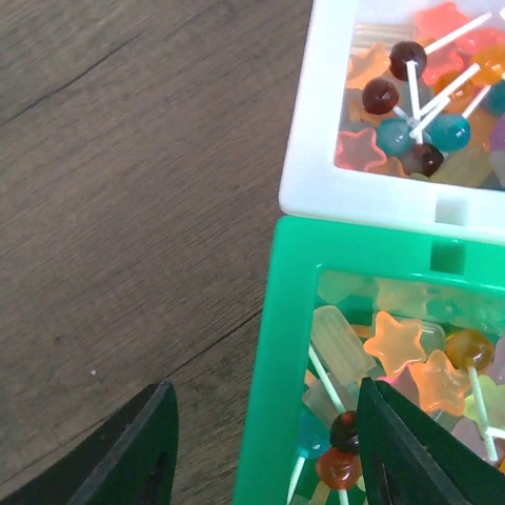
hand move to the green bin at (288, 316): right 0.2 inches, then up 1.0 inches, then back 0.1 inches
